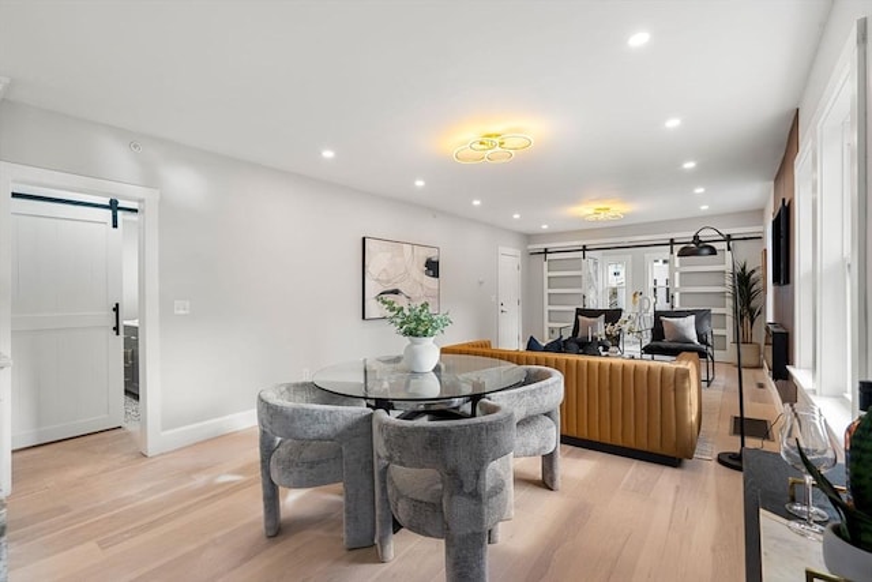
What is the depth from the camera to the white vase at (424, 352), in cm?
265.6
